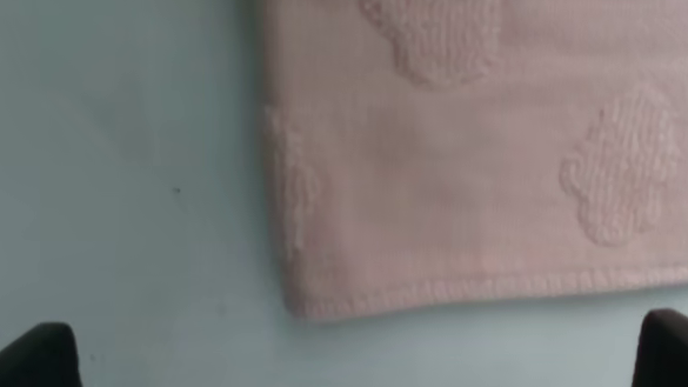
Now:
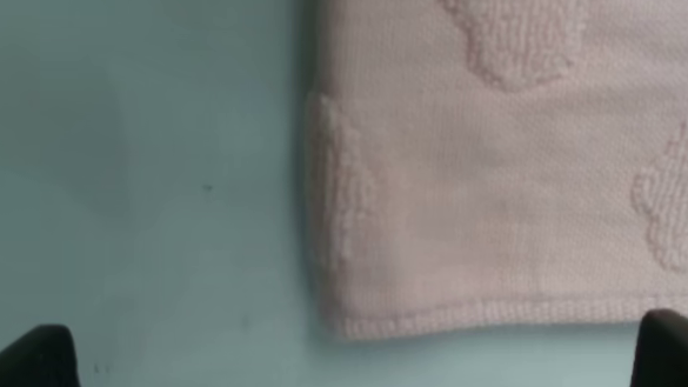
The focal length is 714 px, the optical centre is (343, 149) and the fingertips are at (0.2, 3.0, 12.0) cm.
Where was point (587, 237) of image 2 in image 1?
[522, 219]
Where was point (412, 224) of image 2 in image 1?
[357, 214]
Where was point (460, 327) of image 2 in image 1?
[412, 306]
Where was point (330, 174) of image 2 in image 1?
[278, 174]
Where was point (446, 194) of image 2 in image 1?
[386, 187]
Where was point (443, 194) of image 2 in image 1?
[384, 187]
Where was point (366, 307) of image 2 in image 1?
[322, 292]
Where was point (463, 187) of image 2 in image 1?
[403, 180]
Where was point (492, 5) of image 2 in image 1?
[412, 16]
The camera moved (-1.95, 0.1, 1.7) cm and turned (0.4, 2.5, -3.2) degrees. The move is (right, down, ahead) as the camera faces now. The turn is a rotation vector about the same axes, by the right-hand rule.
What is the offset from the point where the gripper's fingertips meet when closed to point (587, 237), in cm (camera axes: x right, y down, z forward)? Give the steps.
Match in image 1: (522, 219)
Lens distortion: small
Corrected for the turn = (522, 219) rotated by (-0.4, -2.5, 3.2) degrees = (485, 232)
Disparity in x = 485 - 587 = -102 px
Pixels from centre = 485 - 343 = 142 px
Depth = (focal length * move right - pixels from centre * move ahead) / disparity = (714 * (-1.95) - 142 * 1.7) / (-102) = (-1392.3 - 241.4) / (-102) = -1633.7 / (-102) = 16.0 cm
Right of the camera = (x - centre x) * depth / focal length = (587 - 343) * 16.0 / 714 = 5.5 cm
Down from the camera = (y - centre y) * depth / focal length = (237 - 149) * 16.0 / 714 = 2.0 cm
Offset = (right, down, depth) - fingertips = (5.5, 2.0, 16.0) - (0.2, 3.0, 12.0) = (5.3, -1.0, 4.0) cm
Between the fingers? no
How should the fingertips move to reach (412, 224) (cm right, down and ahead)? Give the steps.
Match in image 1: (357, 214)
Lens distortion: small
Corrected for the turn = (357, 214) rotated by (-0.4, -2.5, 3.2) degrees = (322, 219)
Disparity in x = 322 - 412 = -90 px
Pixels from centre = 322 - 343 = -21 px
Depth = (focal length * move right - pixels from centre * move ahead) / disparity = (714 * (-1.95) - (-21) * 1.7) / (-90) = (-1392.3 - (-35.7)) / (-90) = -1356.6 / (-90) = 15.1 cm
Right of the camera = (x - centre x) * depth / focal length = (412 - 343) * 15.1 / 714 = 1.5 cm
Down from the camera = (y - centre y) * depth / focal length = (224 - 149) * 15.1 / 714 = 1.6 cm
Offset = (right, down, depth) - fingertips = (1.5, 1.6, 15.1) - (0.2, 3.0, 12.0) = (1.3, -1.4, 3.1) cm
Between the fingers? no
